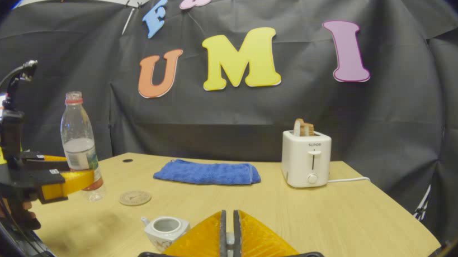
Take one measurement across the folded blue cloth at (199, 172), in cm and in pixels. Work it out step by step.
Physical span: about 36.3 cm
Endpoints: (159, 170), (260, 176)
Apparent span = sqrt((260 - 159)^2 + (176 - 170)^2) = 101 px
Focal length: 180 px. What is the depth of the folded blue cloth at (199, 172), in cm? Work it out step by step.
Depth = focal length * physical span / apparent span = 180 * 36.3 / 101 = 64.7 cm
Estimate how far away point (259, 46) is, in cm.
70.8
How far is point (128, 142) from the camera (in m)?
1.19
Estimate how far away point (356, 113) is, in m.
0.60
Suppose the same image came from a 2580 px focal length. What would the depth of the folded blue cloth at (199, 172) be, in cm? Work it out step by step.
Depth = focal length * physical span / apparent span = 2580 * 36.3 / 101 = 927.3 cm
